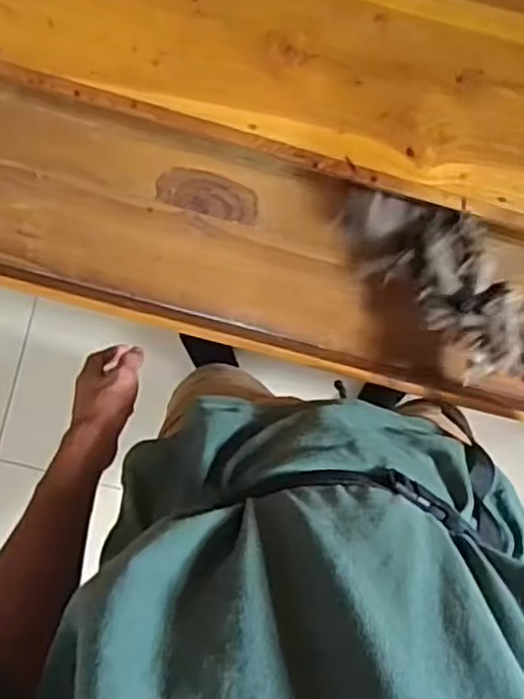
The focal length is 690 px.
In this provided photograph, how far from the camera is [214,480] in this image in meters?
0.484

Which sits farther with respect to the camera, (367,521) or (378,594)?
(367,521)

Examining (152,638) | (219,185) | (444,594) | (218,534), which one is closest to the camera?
(152,638)

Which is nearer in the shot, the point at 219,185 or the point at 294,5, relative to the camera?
the point at 294,5

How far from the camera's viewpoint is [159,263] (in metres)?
0.867

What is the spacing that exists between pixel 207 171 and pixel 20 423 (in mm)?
914

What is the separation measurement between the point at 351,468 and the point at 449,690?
209 millimetres

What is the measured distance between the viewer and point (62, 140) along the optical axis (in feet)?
2.726

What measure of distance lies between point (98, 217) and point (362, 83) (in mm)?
364

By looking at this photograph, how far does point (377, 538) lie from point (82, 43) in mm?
581

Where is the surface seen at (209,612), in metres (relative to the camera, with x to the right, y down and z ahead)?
(-0.022, 0.118, 0.320)

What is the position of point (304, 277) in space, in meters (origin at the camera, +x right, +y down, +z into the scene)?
(0.055, -0.091, 0.858)

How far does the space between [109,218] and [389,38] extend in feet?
1.300

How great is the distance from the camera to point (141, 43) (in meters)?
0.700

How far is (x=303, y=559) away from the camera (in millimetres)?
353

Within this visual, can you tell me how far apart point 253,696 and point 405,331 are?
0.624 meters

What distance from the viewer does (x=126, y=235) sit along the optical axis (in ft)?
2.829

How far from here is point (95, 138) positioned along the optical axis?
83.3cm

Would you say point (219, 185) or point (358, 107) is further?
point (219, 185)

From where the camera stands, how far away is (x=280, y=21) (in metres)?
0.680

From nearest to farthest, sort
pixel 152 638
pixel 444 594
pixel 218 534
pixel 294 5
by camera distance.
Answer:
pixel 152 638, pixel 444 594, pixel 218 534, pixel 294 5

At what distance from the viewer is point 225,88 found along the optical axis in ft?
2.305

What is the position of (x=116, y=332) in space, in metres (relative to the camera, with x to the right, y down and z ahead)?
(-0.313, -0.041, 1.559)
